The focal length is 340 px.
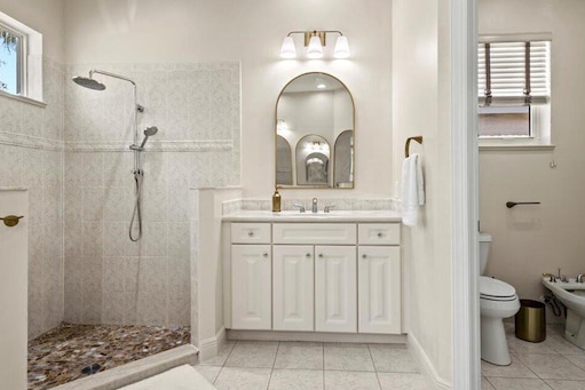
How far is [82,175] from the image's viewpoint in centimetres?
284

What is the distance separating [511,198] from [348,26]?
1915mm

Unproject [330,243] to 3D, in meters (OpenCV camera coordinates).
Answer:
(0.26, 0.33, 2.33)

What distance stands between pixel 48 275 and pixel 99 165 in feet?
3.09

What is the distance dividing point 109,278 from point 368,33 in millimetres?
2962

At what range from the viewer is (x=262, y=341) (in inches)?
96.2

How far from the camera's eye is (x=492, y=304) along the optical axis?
2.06 m

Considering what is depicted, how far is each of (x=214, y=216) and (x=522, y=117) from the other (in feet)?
8.47

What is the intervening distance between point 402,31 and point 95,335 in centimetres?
321

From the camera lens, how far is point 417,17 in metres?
2.07

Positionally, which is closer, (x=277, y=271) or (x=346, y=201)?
(x=277, y=271)

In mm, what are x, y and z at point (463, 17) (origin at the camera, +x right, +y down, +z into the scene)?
(798, -830, 1553)

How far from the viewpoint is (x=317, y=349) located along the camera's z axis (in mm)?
2320

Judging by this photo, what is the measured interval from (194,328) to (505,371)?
1.91 m

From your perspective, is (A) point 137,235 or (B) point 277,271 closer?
(B) point 277,271

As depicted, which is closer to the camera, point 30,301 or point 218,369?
point 218,369

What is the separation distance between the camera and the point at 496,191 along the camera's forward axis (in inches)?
105

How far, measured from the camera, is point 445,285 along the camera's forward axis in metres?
1.67

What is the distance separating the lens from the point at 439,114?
1.71 m

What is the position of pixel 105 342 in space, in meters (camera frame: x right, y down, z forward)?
(-1.33, 1.05, 2.45)

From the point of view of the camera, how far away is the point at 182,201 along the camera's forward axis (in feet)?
9.18
